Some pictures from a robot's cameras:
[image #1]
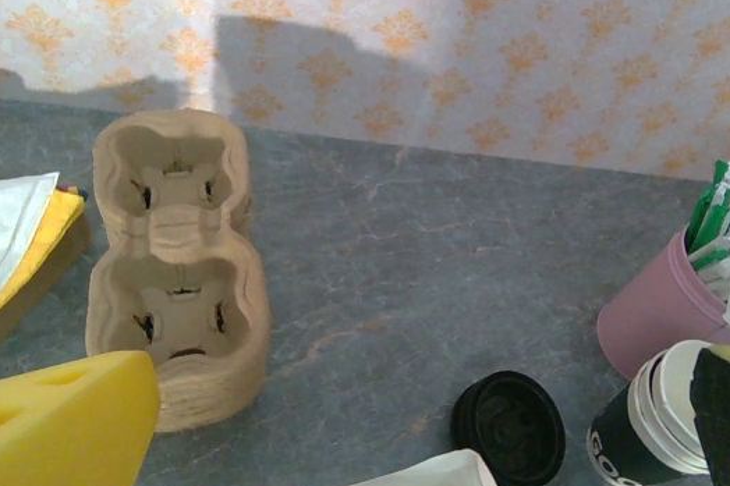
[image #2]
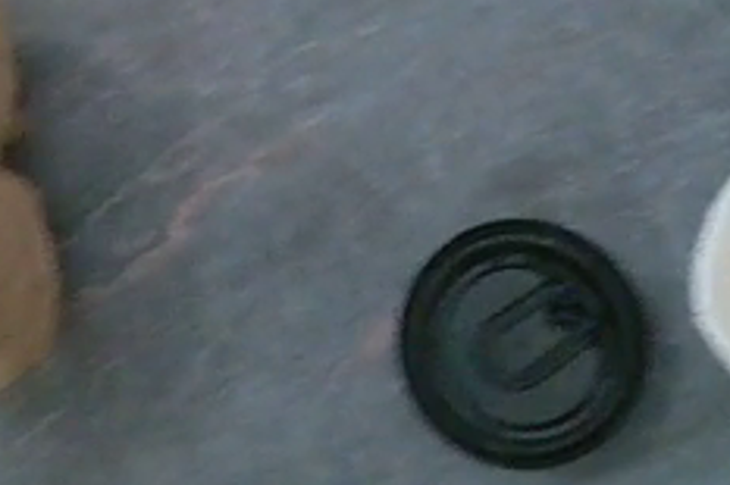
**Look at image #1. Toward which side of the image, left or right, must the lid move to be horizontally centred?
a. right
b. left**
b. left

